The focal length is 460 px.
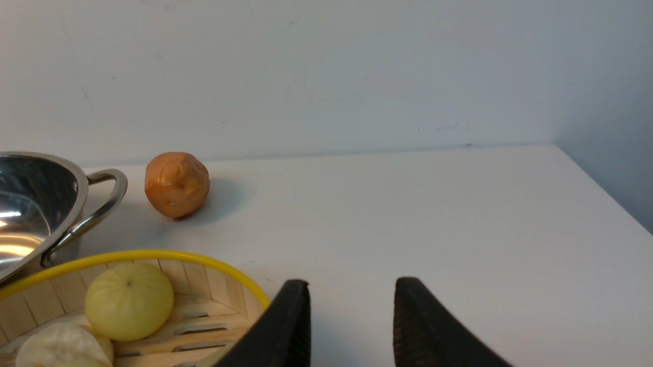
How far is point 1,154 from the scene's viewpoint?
45.2 cm

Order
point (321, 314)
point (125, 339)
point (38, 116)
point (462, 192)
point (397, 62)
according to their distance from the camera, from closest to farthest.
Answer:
point (125, 339), point (321, 314), point (462, 192), point (397, 62), point (38, 116)

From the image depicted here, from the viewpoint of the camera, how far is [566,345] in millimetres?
317

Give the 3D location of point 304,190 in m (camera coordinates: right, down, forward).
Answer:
(-0.024, 0.007, 0.519)

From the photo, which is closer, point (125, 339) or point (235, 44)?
point (125, 339)

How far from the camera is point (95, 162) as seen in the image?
0.616m

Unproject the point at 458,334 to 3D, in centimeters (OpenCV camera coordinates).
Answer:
(2.4, 2.8, 8.5)

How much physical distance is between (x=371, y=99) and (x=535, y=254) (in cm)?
26.2

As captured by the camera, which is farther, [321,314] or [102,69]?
[102,69]

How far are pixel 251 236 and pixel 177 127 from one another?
0.217 metres

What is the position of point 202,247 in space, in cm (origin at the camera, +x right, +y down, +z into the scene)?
(-11.6, 6.0, 43.6)

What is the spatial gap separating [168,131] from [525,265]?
1.439 feet

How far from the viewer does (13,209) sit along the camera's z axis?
0.459m

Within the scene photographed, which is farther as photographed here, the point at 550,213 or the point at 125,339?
the point at 550,213

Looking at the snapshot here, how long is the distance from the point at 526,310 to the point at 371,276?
0.122 meters

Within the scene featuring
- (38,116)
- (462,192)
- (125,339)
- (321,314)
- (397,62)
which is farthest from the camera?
(38,116)

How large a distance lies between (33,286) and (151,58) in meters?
0.304

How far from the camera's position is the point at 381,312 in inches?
13.87

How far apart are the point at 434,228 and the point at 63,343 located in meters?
0.312

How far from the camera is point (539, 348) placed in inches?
12.47

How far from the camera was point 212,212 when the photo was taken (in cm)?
48.8

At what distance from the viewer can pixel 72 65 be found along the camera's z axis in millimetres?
549

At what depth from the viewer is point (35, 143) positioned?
1.980ft
